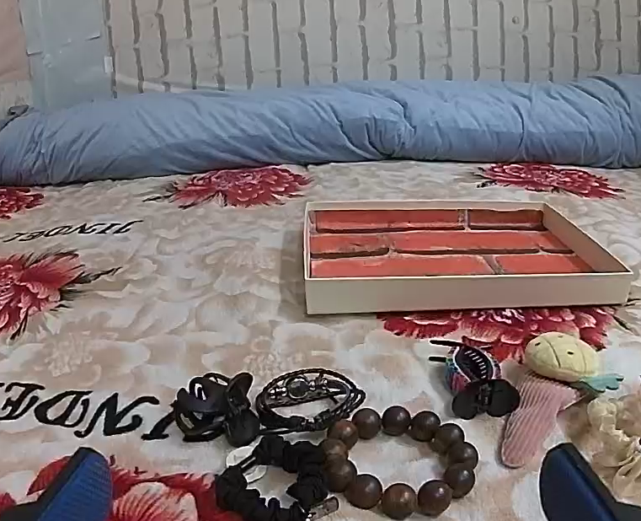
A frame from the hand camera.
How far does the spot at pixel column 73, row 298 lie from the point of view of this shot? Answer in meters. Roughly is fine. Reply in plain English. From the viewpoint of this photo, the spot at pixel column 73, row 298 is 0.52 meters away.
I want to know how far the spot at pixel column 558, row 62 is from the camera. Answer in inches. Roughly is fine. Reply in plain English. The estimated depth of the spot at pixel column 558, row 62 from the camera is 54 inches.
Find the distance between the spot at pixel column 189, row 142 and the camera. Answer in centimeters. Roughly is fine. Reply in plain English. Relative to the camera, the spot at pixel column 189, row 142 sits at a depth of 104 centimeters.
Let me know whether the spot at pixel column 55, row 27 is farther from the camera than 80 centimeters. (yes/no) Yes
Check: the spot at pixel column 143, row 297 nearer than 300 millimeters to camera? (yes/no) No
